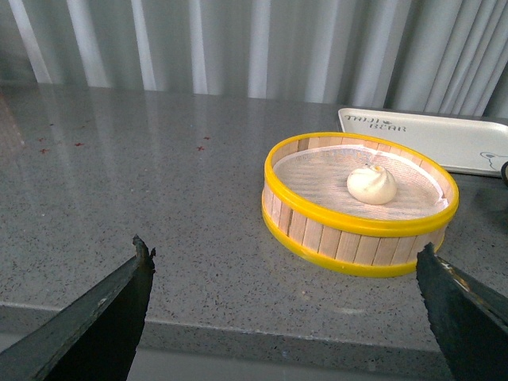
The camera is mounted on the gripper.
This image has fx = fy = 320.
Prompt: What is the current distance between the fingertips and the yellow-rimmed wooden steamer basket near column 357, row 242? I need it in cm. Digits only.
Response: 21.9

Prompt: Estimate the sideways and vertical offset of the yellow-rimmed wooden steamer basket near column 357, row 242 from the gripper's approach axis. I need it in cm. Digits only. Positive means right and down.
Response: [9.0, 11.9]

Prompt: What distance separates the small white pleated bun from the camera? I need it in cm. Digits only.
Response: 36.9

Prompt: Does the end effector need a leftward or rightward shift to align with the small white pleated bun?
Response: right

